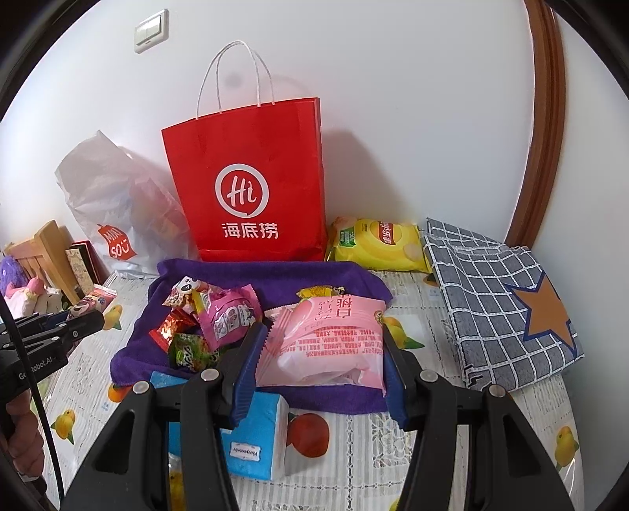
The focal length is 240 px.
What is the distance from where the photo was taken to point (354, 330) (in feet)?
0.336

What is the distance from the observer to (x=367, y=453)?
0.636 ft

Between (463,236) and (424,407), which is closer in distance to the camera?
(424,407)

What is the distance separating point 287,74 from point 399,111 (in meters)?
0.202

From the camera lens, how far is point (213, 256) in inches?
15.68

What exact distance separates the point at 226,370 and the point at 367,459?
0.213m

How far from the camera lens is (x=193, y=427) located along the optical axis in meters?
0.049

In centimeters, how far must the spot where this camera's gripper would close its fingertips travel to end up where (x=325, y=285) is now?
24.7

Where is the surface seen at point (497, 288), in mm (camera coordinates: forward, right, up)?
(338, 310, -36)

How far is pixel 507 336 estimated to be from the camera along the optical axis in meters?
0.259

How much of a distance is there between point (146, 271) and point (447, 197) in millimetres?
629

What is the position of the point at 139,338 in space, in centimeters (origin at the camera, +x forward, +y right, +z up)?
(26.9, -26.3, -10.3)

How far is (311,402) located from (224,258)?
0.915ft

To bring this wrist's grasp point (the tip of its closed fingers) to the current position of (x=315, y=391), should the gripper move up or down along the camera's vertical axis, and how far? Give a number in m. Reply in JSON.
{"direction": "down", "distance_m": 0.090}

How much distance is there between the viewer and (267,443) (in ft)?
0.532

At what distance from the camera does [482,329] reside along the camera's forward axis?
27.0cm

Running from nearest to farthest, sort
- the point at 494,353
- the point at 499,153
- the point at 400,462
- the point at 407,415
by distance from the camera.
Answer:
the point at 407,415 < the point at 400,462 < the point at 494,353 < the point at 499,153

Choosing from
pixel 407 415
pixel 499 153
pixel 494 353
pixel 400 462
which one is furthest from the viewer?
pixel 499 153

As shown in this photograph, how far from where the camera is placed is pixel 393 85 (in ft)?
1.020

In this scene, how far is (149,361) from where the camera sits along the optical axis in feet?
0.821

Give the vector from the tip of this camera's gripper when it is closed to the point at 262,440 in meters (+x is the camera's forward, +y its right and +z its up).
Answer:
(0.034, -0.050, -0.111)

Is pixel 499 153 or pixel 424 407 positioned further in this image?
pixel 499 153

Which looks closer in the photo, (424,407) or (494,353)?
(424,407)

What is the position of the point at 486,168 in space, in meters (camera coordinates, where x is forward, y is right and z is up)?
(0.381, 0.343, 0.205)

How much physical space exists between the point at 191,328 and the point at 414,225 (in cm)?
45.3

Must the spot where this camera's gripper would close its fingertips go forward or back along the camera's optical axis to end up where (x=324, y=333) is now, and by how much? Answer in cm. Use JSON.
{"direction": "back", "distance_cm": 2.6}

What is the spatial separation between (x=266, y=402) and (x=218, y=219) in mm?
277
